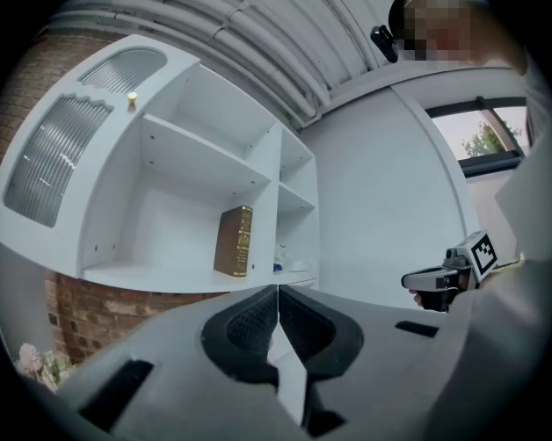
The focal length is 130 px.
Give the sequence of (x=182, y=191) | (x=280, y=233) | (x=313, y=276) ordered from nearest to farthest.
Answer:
(x=182, y=191), (x=313, y=276), (x=280, y=233)

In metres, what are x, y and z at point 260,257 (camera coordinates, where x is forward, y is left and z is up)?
(0.367, 0.044, -0.106)

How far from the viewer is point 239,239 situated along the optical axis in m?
0.387

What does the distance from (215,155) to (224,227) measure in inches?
9.91

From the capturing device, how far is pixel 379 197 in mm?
691

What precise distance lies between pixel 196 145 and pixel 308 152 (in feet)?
1.877

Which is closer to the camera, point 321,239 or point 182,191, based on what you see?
point 182,191

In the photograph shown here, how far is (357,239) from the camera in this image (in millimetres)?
735

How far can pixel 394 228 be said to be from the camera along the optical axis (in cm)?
59.9

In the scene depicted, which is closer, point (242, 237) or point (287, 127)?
point (242, 237)

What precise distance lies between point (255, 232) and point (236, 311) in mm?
349

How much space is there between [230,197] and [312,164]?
46.3 centimetres

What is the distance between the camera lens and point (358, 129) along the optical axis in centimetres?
86.5

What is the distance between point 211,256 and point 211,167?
31.8 centimetres

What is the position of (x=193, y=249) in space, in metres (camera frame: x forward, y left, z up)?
(0.419, 0.290, -0.104)

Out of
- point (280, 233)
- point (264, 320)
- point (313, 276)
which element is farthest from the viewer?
point (280, 233)

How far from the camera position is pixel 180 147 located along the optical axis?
264 millimetres

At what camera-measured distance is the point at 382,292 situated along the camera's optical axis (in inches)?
21.87

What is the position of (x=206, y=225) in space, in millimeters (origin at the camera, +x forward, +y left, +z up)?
(465, 263, -18)

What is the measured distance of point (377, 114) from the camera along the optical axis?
0.753 m

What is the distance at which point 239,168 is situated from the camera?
36.0 centimetres

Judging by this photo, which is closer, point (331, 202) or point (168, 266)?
point (168, 266)

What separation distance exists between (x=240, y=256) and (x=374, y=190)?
2.819 ft
